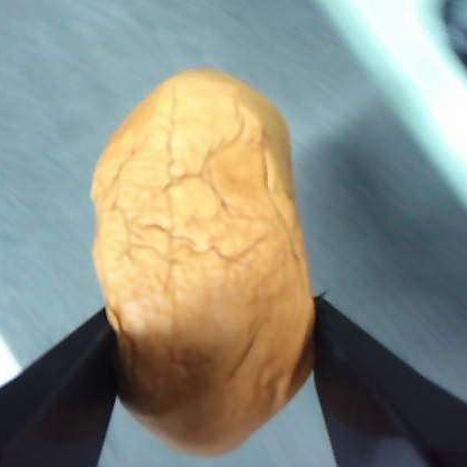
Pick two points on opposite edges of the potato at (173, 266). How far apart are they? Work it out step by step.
Real size ≈ 4.4 cm
Edge pixels: (98, 278), (304, 247)
Size in the image = sqrt((304 - 98)^2 + (278 - 247)^2) = 208 px
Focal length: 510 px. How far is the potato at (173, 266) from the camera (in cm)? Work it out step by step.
Depth = focal length * real size / size in the image = 510 * 4.4 / 208 = 10.8 cm
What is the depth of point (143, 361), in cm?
10.0
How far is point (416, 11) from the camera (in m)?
0.182
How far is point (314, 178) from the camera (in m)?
0.239
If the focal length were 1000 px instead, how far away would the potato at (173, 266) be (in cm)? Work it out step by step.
Depth = focal length * real size / size in the image = 1000 * 4.4 / 208 = 21.2 cm
